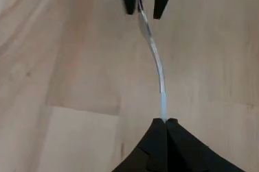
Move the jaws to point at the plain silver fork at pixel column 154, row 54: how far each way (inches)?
left 0.2 and up 1.1
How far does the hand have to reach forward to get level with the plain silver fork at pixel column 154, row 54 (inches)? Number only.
1.8
